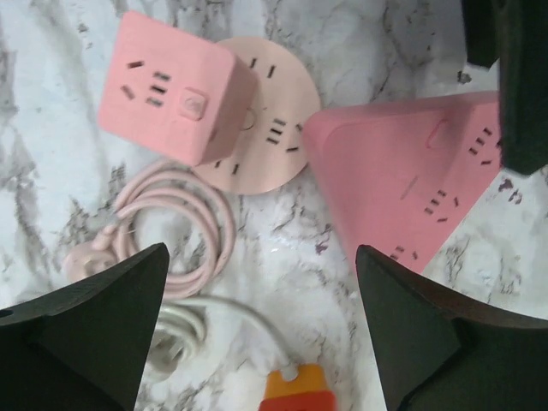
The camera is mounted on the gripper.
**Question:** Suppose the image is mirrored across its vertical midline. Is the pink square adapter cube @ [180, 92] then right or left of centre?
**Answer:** Right.

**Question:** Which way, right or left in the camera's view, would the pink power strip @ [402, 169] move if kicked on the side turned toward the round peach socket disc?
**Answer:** Right.

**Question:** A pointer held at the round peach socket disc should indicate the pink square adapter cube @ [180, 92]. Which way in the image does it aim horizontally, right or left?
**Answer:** Left.

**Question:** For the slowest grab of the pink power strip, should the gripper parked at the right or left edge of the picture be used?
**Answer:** Left.

